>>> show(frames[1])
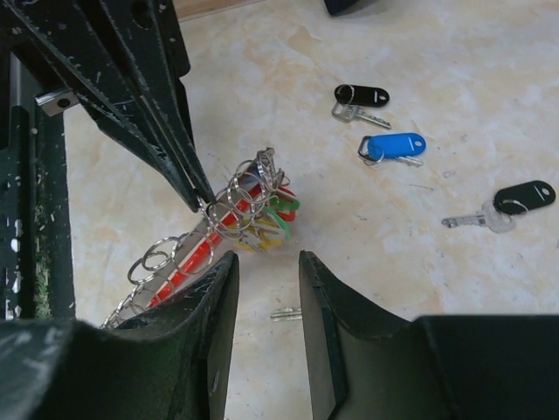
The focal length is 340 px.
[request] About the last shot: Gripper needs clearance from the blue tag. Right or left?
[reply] Left.
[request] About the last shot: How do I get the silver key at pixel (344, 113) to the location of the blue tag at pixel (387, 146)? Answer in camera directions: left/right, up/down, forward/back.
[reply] Right by 0.032 m; down by 0.033 m; back by 0.019 m.
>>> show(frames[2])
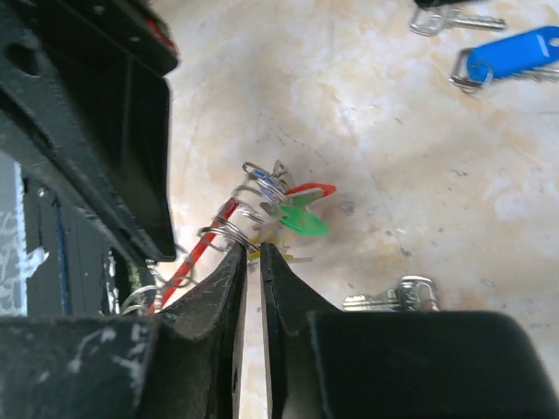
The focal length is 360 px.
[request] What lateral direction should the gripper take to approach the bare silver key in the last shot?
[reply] Right.
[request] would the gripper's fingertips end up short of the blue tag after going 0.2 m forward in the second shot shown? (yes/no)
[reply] No.
